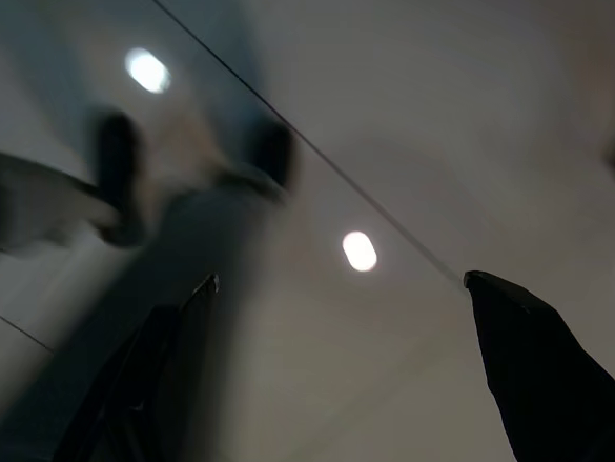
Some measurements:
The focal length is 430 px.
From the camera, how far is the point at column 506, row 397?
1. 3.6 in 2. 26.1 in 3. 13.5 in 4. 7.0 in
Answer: 1.
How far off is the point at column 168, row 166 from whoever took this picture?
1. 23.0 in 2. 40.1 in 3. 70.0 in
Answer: 1.
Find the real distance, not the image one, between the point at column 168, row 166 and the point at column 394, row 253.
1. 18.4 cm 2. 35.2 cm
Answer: 2.
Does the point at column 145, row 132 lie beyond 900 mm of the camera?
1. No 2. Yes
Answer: 1.
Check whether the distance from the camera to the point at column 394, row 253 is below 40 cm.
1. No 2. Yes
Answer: 1.
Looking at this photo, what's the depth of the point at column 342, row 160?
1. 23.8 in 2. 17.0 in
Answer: 1.
